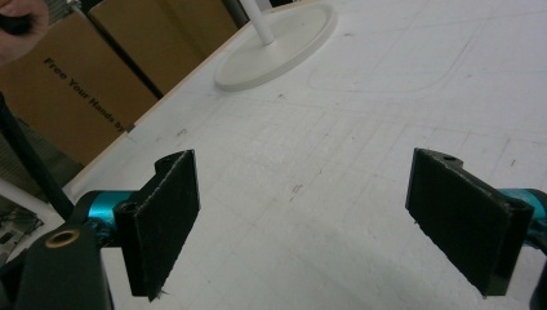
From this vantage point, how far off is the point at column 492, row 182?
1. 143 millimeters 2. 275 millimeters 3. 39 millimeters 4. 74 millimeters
1. 143 millimeters
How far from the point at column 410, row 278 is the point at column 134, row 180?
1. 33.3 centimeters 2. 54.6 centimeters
1. 33.3 centimeters
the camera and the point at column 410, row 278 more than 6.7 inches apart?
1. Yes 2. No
2. No
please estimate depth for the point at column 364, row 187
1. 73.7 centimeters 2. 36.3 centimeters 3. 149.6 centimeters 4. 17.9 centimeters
4. 17.9 centimeters
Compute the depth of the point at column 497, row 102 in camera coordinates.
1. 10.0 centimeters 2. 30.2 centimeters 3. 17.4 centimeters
3. 17.4 centimeters
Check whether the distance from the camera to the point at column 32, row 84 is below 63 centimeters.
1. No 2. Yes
1. No
